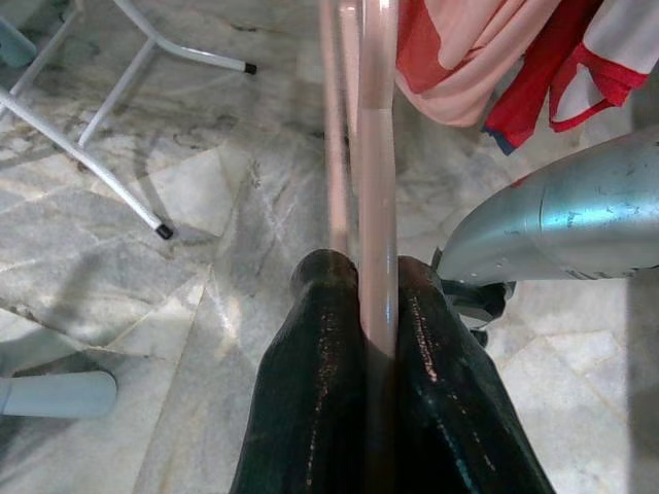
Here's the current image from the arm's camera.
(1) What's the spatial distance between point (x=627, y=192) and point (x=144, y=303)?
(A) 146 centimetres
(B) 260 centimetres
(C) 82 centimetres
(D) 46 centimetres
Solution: C
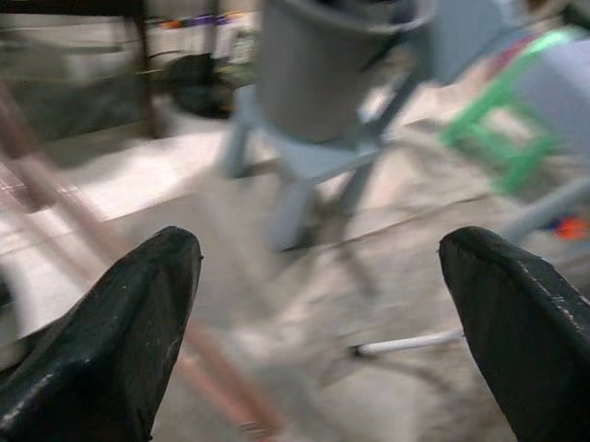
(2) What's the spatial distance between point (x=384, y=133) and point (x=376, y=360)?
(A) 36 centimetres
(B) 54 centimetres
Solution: B
